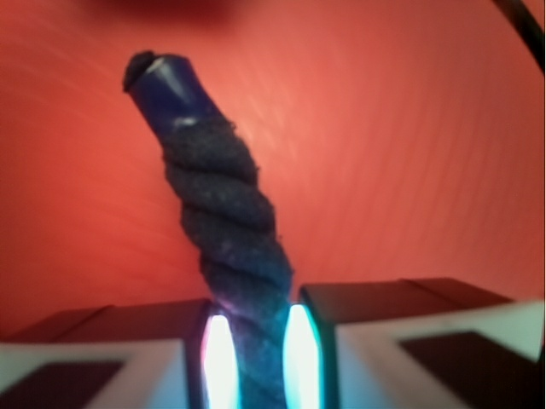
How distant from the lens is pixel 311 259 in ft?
0.335

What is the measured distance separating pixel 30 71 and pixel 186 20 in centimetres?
5.6

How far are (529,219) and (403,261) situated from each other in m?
0.069

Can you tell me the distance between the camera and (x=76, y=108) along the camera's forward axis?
0.090 meters

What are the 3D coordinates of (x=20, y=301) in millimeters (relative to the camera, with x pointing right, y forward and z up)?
(-82, 89, -32)

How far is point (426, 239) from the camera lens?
0.355 feet

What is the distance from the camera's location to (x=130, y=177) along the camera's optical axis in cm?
9.3

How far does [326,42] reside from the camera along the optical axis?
0.333 feet

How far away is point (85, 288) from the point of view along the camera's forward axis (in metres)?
0.092

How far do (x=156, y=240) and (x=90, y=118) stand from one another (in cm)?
4.6

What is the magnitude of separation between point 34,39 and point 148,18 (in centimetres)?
4.0

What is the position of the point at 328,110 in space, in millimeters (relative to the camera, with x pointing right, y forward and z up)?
(25, 102, 36)

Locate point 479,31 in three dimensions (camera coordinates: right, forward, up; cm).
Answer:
(9.8, 11.2, 7.9)

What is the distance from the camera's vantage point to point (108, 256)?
0.305ft

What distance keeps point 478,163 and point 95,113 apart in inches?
5.82

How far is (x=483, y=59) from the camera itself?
0.369 ft

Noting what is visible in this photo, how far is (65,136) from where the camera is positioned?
0.090 meters

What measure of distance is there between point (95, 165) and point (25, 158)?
0.024 metres
